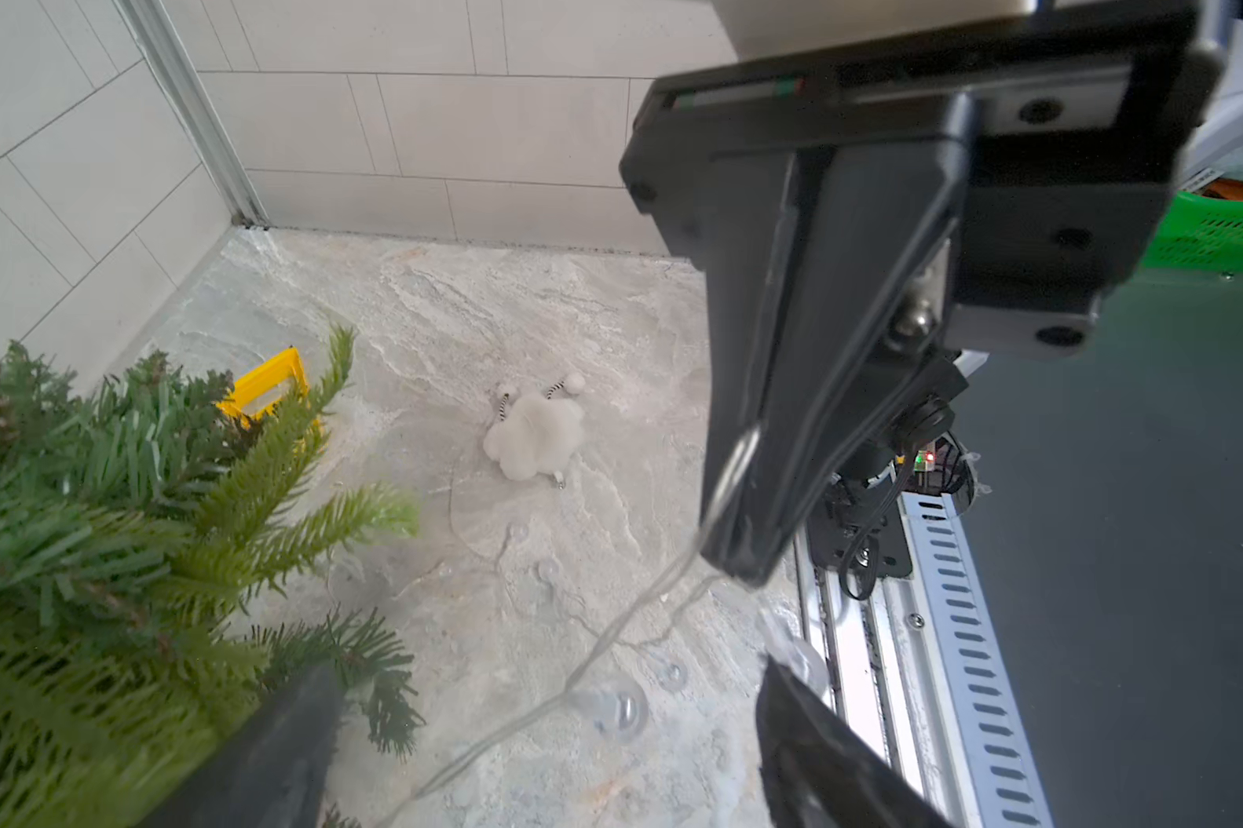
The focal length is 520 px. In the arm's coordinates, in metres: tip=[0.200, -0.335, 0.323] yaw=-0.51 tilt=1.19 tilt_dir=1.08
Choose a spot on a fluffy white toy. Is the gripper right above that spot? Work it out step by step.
Fluffy white toy: pixel (538, 429)
Going straight down, the gripper lands at: (580, 814)
Gap right in the image ≈ -0.026 m
Gap up in the image ≈ 0.266 m
Image right, in the arm's axes = (cos(yaw), sin(yaw)) = (cos(-0.51), sin(-0.51)) = (0.873, -0.488)
Image up, in the arm's axes = (-sin(yaw), cos(yaw)) = (0.488, 0.873)
Move = gap right * image right + gap up * image up = -0.026 * (0.873, -0.488) + 0.266 * (0.488, 0.873) = (0.107, 0.245) m
Goal = tip + move = (0.200, -0.335) + (0.107, 0.245) = (0.307, -0.090) m
Distance to move = sqrt(0.107^2 + 0.245^2) = 0.267 m
Lined up (within 0.02 m)? 0.267 >= 0.02, so no
